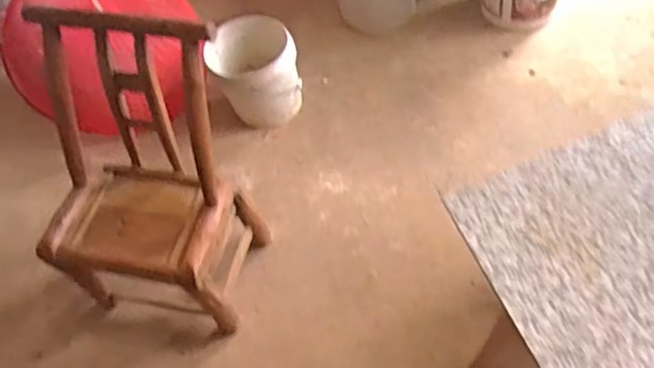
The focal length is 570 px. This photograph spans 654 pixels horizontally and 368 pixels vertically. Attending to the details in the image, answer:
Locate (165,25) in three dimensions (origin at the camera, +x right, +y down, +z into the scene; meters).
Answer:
(-0.285, -0.287, 1.087)

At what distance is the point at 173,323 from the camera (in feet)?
4.938

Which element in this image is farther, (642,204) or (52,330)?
(52,330)

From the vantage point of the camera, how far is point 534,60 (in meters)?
1.716

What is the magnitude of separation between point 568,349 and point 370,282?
0.790 metres

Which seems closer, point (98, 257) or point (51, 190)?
point (98, 257)

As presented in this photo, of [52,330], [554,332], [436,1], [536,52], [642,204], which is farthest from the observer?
[436,1]

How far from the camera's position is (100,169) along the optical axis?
1366mm

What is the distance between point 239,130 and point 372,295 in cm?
66.5

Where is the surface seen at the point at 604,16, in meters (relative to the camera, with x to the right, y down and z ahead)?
(0.910, -0.551, 1.765)

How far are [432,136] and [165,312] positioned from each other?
2.772ft

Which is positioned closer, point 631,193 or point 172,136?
point 631,193

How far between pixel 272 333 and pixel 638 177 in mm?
945

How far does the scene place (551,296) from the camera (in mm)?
695

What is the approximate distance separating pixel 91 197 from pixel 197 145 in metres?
0.324

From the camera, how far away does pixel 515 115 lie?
161.3cm

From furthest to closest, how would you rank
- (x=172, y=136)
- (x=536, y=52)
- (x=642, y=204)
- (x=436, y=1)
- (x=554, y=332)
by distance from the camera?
(x=436, y=1) > (x=536, y=52) > (x=172, y=136) > (x=642, y=204) > (x=554, y=332)

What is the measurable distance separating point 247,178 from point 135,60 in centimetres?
56.3

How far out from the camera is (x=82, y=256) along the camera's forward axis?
1.302m

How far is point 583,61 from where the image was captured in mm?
1686

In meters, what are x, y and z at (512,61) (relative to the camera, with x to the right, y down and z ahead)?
(0.585, -0.385, 1.735)

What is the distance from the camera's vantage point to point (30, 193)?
5.962 ft

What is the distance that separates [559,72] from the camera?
167.5 cm
